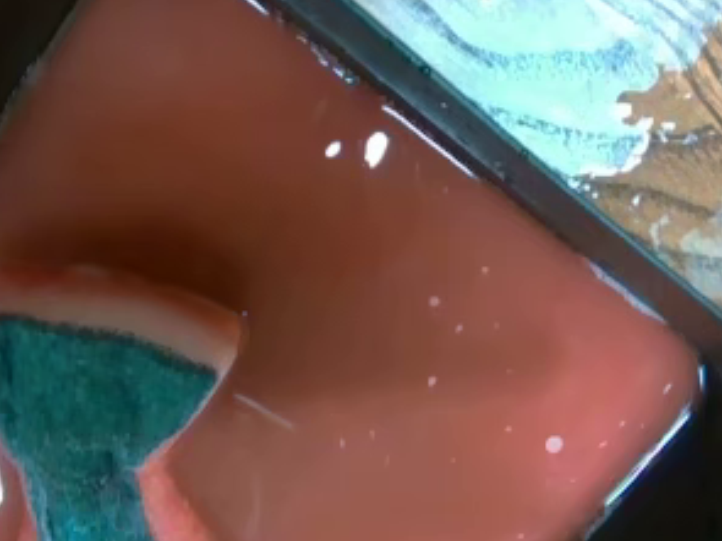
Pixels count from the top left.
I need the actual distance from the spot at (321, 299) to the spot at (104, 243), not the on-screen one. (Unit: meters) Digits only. 0.049
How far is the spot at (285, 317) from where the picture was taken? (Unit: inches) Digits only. 7.2
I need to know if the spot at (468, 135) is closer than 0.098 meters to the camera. no
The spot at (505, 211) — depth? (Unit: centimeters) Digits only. 18.2
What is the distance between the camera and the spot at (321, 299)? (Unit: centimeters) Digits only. 18.3
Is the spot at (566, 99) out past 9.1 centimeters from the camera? yes
